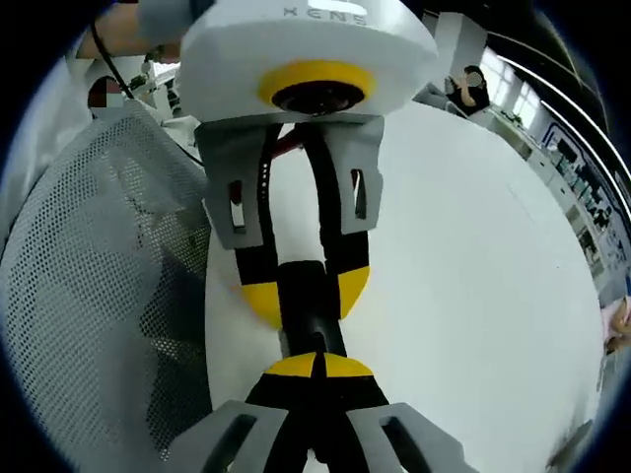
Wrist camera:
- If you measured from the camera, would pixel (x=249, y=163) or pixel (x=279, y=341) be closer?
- Pixel (x=249, y=163)
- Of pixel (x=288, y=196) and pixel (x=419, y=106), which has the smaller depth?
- Pixel (x=288, y=196)
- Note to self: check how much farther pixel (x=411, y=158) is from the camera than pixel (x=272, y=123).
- 22 centimetres
